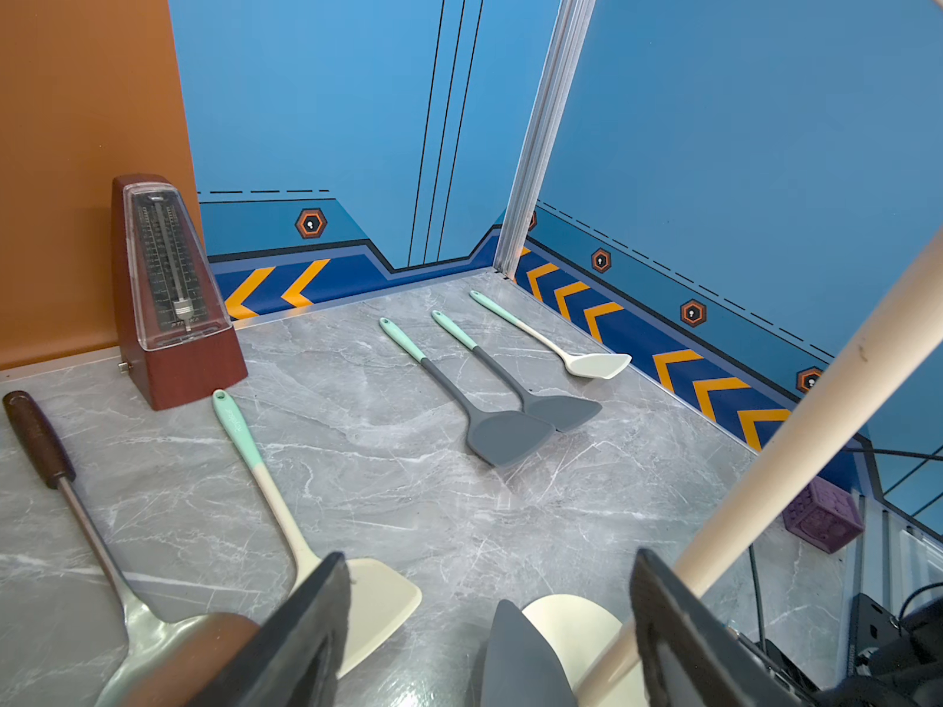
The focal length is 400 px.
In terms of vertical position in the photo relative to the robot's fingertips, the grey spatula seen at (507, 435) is further up.
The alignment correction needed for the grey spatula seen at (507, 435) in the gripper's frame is 1.7 centimetres to the right and 21.2 centimetres down.
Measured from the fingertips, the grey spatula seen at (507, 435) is 37.7 centimetres away.
